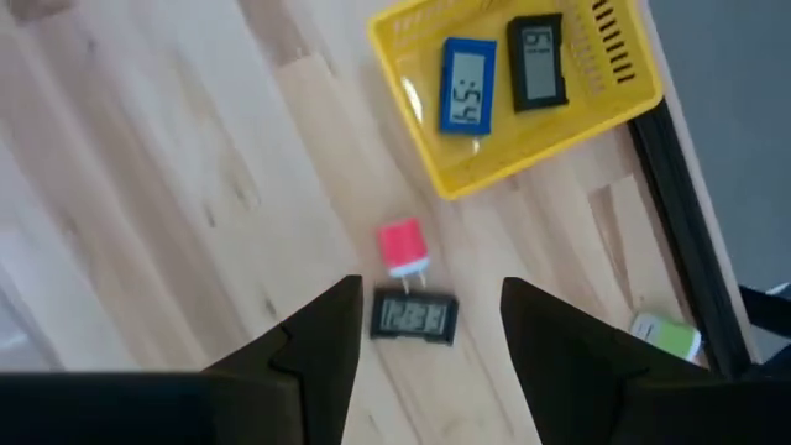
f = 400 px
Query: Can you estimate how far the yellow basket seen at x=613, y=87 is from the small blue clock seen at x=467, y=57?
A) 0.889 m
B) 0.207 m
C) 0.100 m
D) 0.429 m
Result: C) 0.100 m
